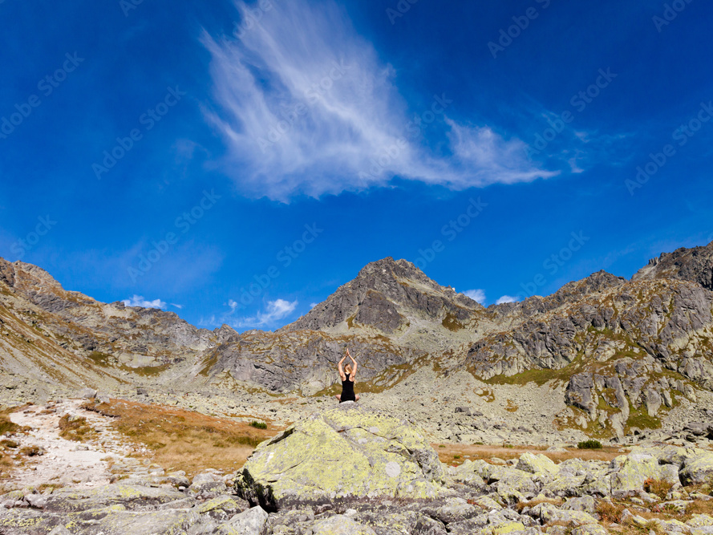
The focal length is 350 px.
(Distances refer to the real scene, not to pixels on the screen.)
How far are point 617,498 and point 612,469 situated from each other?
19.5 ft

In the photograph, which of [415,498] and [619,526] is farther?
[415,498]

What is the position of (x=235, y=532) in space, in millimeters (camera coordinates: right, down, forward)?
(-3843, 8454, 10799)

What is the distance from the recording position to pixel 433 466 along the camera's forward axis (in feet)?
56.9

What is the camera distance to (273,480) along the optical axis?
14173 millimetres

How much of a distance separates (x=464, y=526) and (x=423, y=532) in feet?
5.08

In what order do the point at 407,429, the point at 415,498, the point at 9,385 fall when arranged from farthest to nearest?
the point at 9,385
the point at 407,429
the point at 415,498

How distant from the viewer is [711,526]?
37.3ft

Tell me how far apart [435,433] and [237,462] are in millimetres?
58170

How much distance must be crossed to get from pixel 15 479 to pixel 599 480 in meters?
33.8

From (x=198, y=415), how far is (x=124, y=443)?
2216cm

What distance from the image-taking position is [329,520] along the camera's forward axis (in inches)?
434

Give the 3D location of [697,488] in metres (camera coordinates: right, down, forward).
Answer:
(16.11, 10.58, 16.66)

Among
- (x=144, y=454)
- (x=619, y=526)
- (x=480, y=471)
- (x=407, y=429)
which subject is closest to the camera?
(x=619, y=526)

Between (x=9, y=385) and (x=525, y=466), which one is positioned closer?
(x=525, y=466)

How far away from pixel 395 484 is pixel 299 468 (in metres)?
4.19

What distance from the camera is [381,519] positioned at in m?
12.1

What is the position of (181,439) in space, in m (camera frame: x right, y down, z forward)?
(-20.28, 20.18, 39.45)

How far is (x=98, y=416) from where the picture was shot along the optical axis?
134 feet

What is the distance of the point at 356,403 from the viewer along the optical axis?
21265 millimetres

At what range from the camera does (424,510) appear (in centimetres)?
1326

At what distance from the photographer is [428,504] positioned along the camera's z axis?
1404 cm

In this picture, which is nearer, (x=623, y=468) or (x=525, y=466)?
(x=623, y=468)
